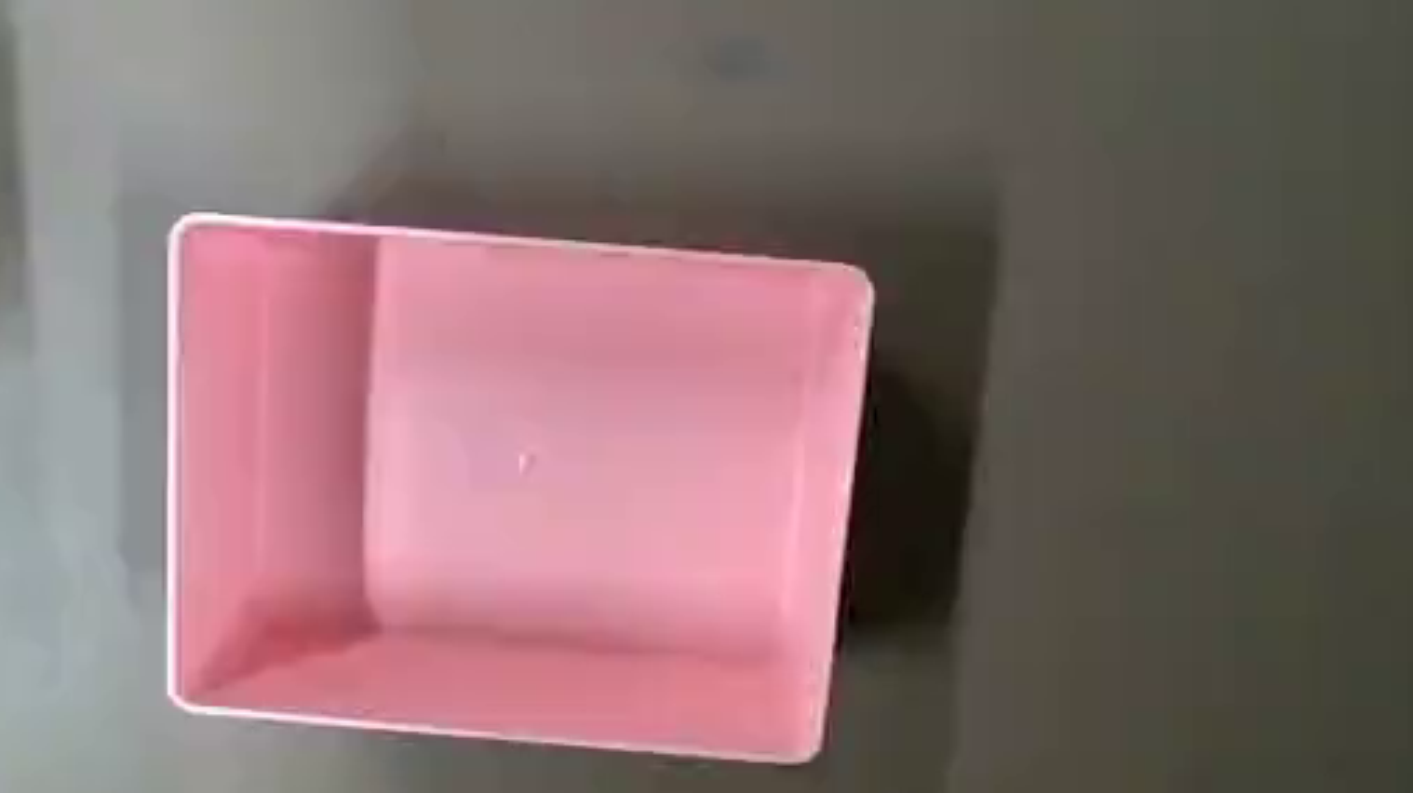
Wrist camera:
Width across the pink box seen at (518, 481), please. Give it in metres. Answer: About 0.322 m across.
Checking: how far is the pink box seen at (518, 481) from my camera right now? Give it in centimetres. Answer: Somewhere near 60.4 cm.
